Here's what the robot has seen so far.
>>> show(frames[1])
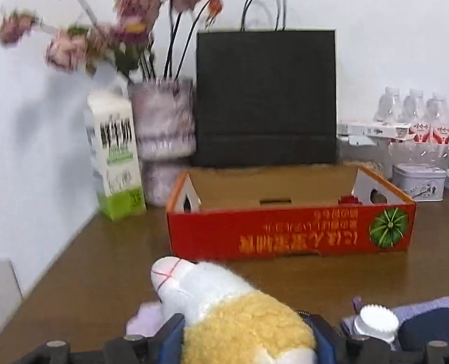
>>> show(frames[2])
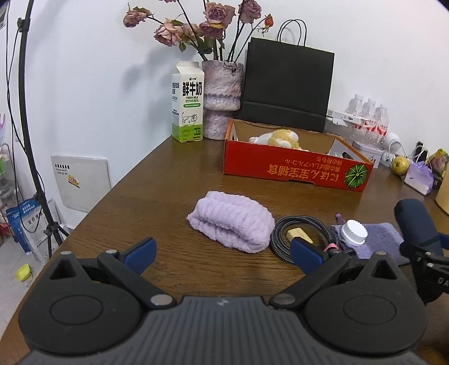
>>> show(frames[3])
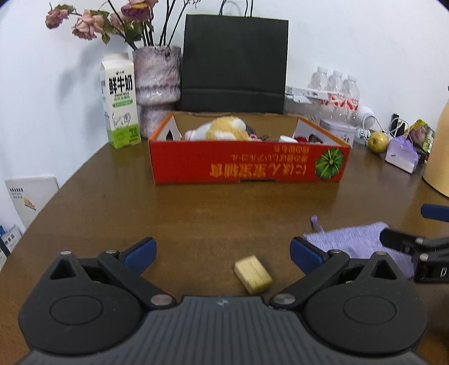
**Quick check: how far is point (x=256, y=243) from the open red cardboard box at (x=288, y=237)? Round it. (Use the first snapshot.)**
roughly 0.04 m

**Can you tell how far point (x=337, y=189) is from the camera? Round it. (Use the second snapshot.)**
0.40 m or so.

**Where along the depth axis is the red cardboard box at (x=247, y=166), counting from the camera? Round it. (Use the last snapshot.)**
Around 0.30 m.

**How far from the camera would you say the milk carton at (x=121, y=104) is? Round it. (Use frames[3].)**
I'd say 0.41 m.

